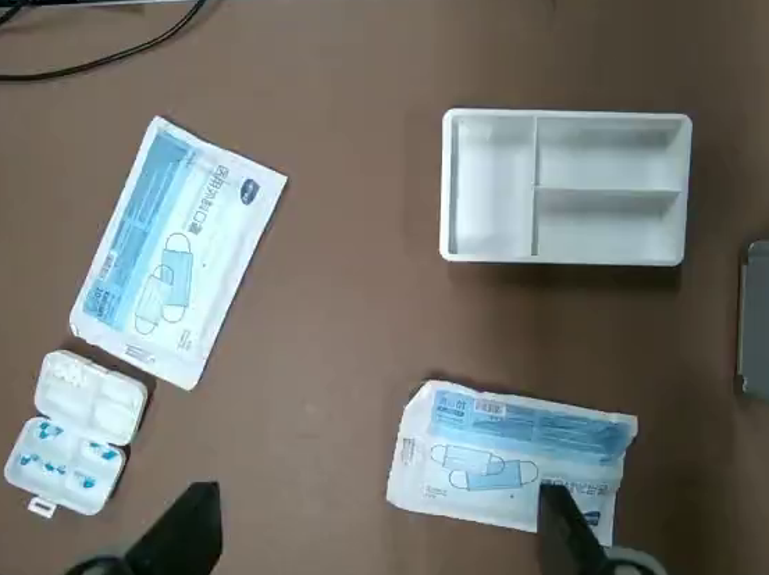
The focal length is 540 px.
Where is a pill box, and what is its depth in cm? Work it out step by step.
Position in the image: (67, 456)
Opposite edges: (46, 517), (100, 367)
Size in the image = sqrt((100 - 46)^2 + (517 - 367)^2) = 159 px
Physical size ≈ 17.5 cm
Depth = focal length * physical size / size in the image = 540 * 17.5 / 159 = 59.4 cm
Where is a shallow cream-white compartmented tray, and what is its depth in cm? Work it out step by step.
Position in the image: (543, 185)
Opposite edges: (442, 184), (687, 190)
Size in the image = sqrt((687 - 442)^2 + (190 - 184)^2) = 245 px
Physical size ≈ 23.5 cm
Depth = focal length * physical size / size in the image = 540 * 23.5 / 245 = 51.8 cm
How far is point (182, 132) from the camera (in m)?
0.544
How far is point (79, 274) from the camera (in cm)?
56.3
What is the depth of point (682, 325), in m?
0.558
